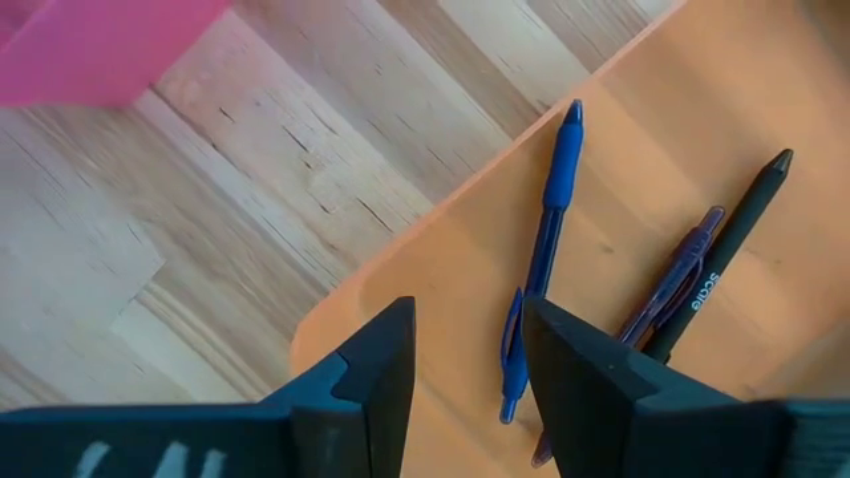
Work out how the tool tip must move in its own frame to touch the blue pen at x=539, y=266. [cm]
Right by 3.6 cm, then down by 2.1 cm, then forward by 7.7 cm

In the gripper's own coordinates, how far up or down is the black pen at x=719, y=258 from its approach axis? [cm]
Down by 2.0 cm

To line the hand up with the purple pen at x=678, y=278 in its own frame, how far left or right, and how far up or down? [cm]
Right by 9.9 cm, then down by 2.8 cm

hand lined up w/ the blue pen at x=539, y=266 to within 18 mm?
No

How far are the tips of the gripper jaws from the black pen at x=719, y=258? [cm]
14.7 cm

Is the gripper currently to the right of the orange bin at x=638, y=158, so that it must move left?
No

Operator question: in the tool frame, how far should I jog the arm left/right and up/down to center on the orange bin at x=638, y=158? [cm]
Right by 8.1 cm, then up by 2.2 cm

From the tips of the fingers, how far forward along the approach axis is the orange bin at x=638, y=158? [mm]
98 mm

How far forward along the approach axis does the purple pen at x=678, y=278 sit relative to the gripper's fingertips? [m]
0.079 m

